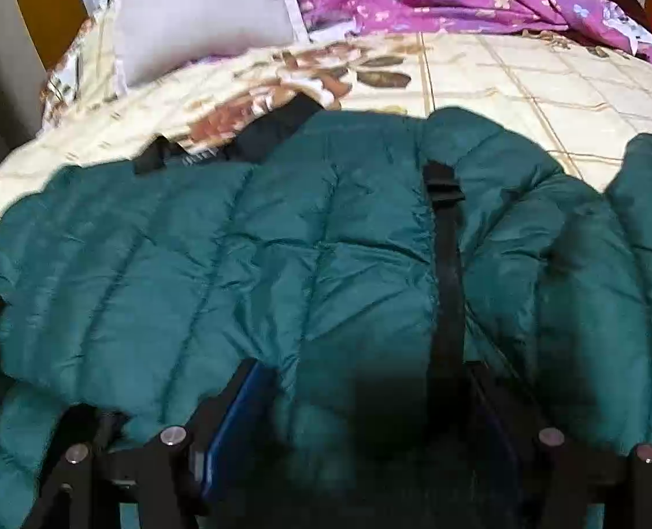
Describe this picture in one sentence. A dark green quilted puffer jacket lies on a bed with a floral cover, with black gripper parts in the foreground.
Of the two, the black zipper strip at (447, 283) and the jacket at (259, 254), which one is farther back? the jacket
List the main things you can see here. Green puffer jacket, bed cover, pillow, purple fabric, gripper jaws
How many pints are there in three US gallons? There are 24 US pints in three US gallons.
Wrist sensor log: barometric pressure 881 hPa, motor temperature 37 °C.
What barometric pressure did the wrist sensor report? The wrist sensor reported a barometric pressure of 881 hPa.
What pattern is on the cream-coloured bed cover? It has brown flowers and leaves along with thin crossing lines.
